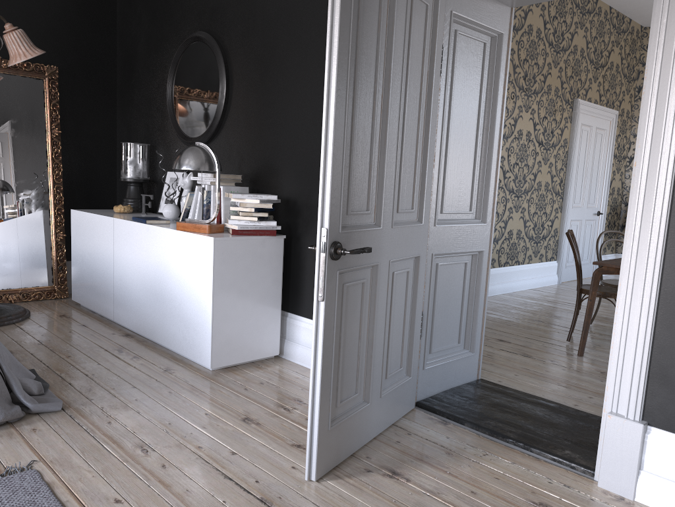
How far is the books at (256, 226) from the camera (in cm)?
396.4
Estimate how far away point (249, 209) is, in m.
3.961
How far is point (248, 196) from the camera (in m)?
3.943
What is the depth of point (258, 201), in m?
3.972
